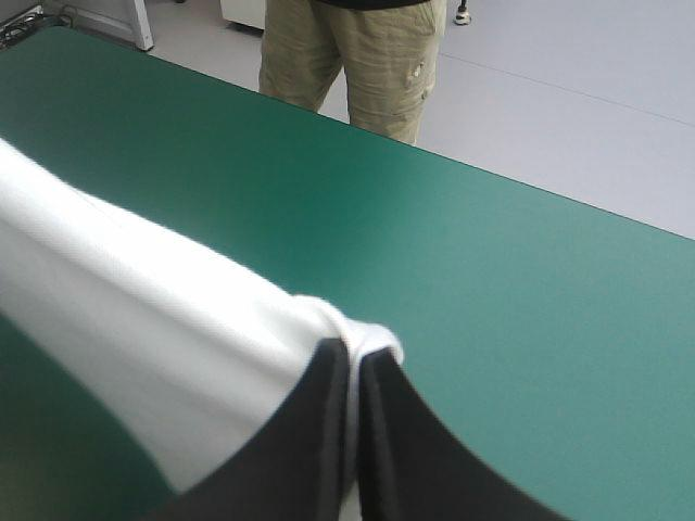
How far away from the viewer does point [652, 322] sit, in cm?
61.8 centimeters
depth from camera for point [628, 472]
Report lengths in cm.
50.8 centimeters
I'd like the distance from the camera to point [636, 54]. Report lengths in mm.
2360 millimeters
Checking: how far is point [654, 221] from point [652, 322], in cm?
129.4 centimeters
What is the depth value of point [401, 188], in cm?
74.7 centimeters
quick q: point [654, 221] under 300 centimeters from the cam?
Yes
